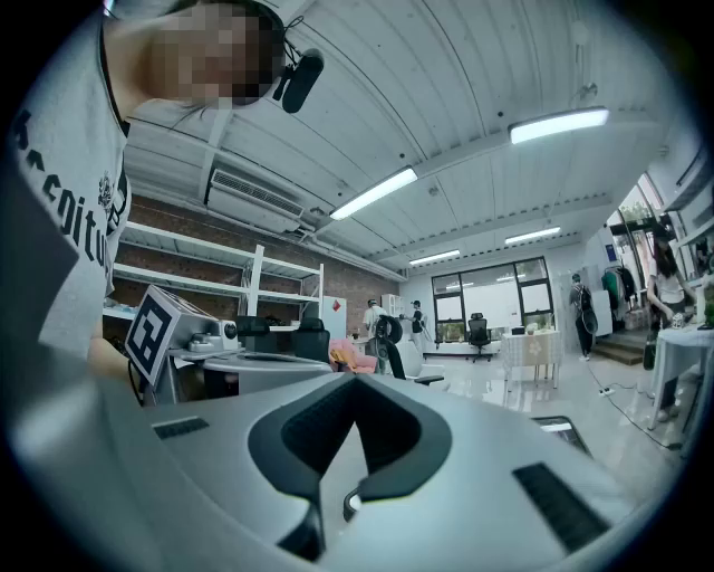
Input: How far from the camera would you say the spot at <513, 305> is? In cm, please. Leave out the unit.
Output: 282.7
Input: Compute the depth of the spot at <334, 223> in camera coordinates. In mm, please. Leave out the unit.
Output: 2341
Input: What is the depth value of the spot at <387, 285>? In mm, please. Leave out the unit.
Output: 4363
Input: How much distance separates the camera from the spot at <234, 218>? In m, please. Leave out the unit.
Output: 1.869
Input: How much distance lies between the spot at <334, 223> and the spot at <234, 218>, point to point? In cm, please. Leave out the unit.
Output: 137.6
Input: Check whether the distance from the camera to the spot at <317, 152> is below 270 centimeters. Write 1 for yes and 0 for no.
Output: 1
